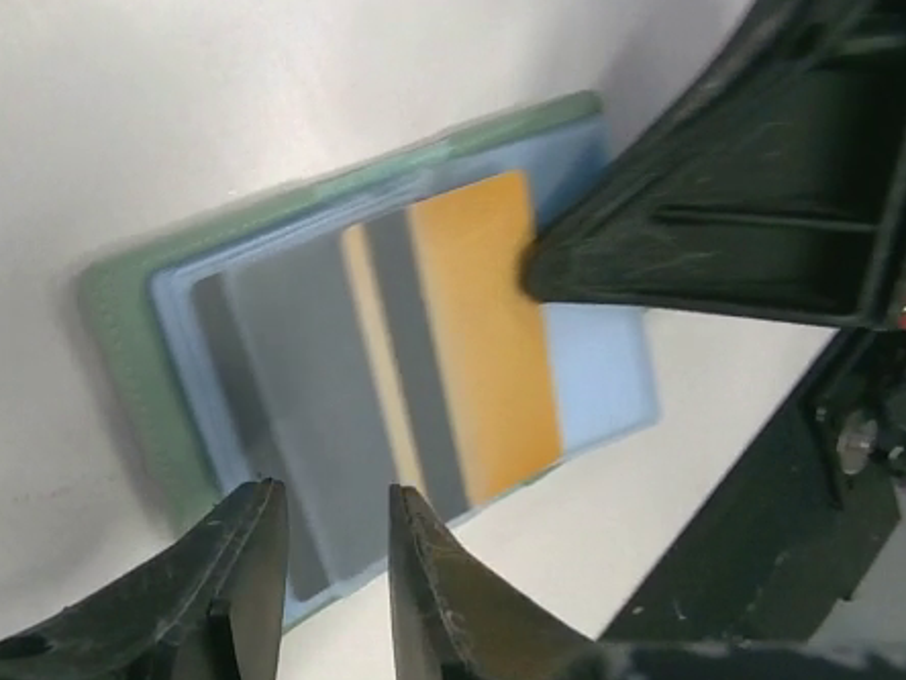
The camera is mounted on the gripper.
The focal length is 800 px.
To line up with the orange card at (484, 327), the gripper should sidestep right.
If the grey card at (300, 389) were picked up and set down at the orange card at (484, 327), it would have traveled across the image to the right.
